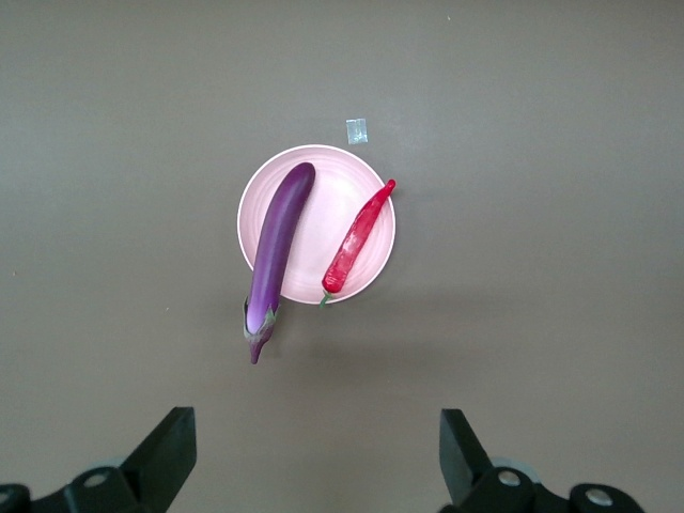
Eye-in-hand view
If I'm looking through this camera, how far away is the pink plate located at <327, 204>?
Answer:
Around 52.1 centimeters.
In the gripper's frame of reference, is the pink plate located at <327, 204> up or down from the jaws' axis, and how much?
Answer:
10.1 centimeters up.
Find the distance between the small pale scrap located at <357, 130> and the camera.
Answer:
Around 51.4 centimeters.
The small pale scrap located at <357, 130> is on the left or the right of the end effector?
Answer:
Right.
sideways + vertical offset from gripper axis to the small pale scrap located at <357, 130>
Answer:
2.5 centimeters right and 19.2 centimeters up.
